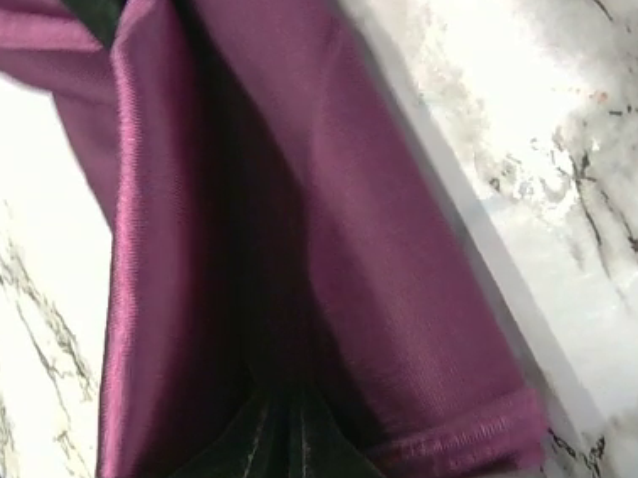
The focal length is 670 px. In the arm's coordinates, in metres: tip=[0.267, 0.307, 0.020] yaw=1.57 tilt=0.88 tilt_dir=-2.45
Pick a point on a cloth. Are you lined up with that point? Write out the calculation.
Cloth: at (277, 206)
Spot straight below the gripper: (288, 398)
Offset right in the picture ≈ 0.000 m
Offset up in the picture ≈ 0.043 m
Picture right, in the arm's axes = (cos(yaw), sin(yaw)) = (cos(1.57), sin(1.57)) = (0.001, 1.000)
Picture up, in the arm's axes = (-sin(yaw), cos(yaw)) = (-1.000, 0.001)
Move = offset right × picture right + offset up × picture up = 0.000 × (0.001, 1.000) + 0.043 × (-1.000, 0.001) = (-0.043, 0.000) m
Goal = tip + move = (0.267, 0.307) + (-0.043, 0.000) = (0.224, 0.307) m
Length of the move = √((-0.043)² + 0.000²) = 0.043 m
Lined up (within 0.02 m)? 0.043 ≥ 0.02, so no
